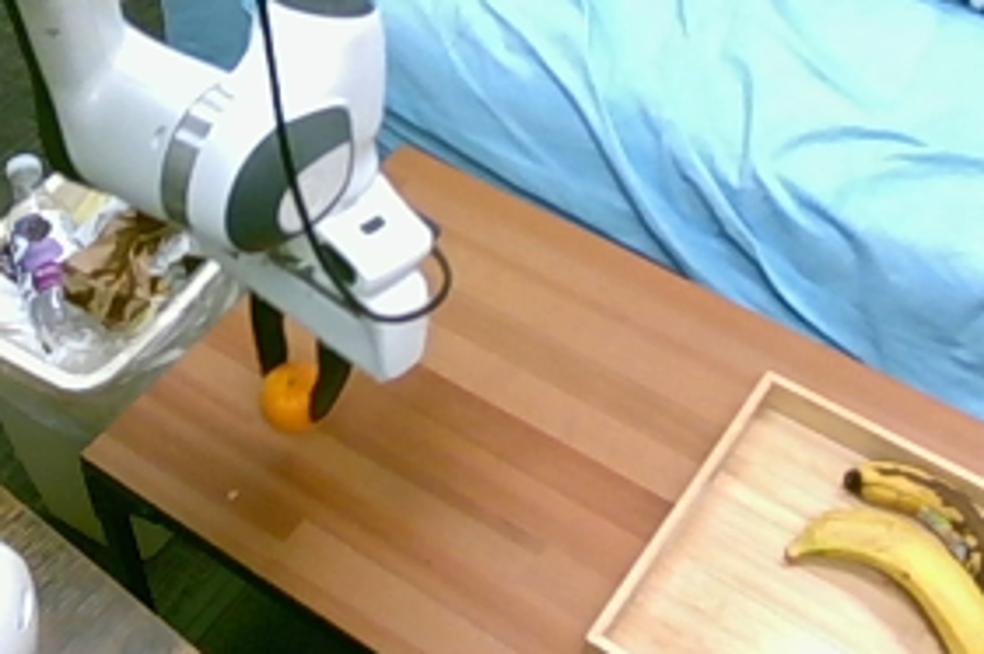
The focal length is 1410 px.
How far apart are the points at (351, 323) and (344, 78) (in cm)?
19.4
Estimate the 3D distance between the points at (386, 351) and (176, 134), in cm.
22.4
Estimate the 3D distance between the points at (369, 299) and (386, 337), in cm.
3.1
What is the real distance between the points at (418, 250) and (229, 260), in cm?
17.1
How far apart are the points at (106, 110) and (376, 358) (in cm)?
26.3
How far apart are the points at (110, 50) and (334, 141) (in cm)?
13.7
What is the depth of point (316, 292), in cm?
97.5
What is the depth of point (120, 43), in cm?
79.3
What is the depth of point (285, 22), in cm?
83.8
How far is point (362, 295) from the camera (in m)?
0.926
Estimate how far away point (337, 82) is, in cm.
83.9
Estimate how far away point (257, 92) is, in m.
0.820
